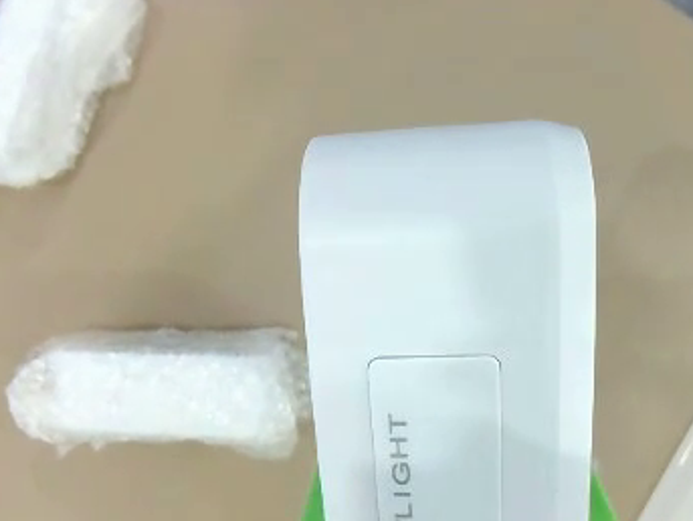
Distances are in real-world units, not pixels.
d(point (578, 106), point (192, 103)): 25.9 cm
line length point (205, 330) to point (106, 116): 16.3 cm
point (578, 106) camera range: 47.2 cm
